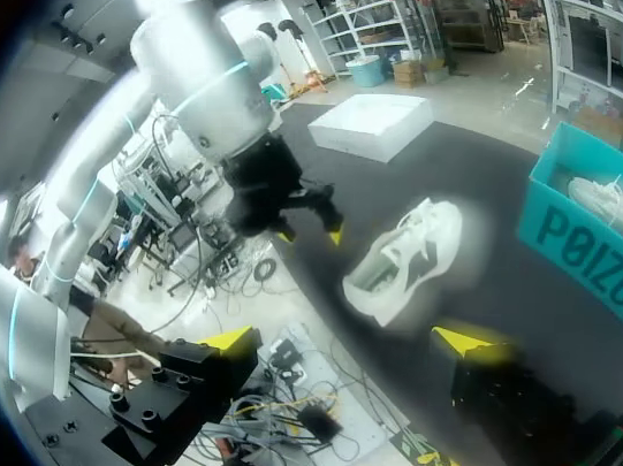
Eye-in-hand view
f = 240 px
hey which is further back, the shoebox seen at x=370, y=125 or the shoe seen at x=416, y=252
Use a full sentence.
Seen from the camera, of the shoebox seen at x=370, y=125 and the shoe seen at x=416, y=252 the further one is the shoebox.

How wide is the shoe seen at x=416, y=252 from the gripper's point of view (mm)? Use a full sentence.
From the image, the width of the shoe seen at x=416, y=252 is estimated at 116mm.

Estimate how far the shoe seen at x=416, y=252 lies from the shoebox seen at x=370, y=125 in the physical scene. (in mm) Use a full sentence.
Measured in 3D, the distance from the shoebox seen at x=370, y=125 to the shoe seen at x=416, y=252 is 474mm.

